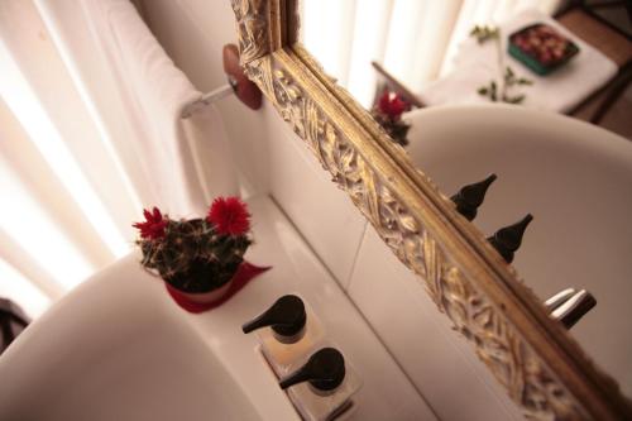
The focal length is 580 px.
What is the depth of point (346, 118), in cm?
139.7
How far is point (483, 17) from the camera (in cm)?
135.9
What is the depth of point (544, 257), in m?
1.21
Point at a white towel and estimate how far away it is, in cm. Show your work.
Location: (541, 89)
Opposite edges: (420, 94), (614, 68)
Apparent size = sqrt((614 - 420)^2 + (94 - 68)^2) = 196 px
Physical size ≈ 45.0 cm
Distance from the camera = focal length * physical size / apparent size = 580 * 45.0 / 196 = 133.2 cm
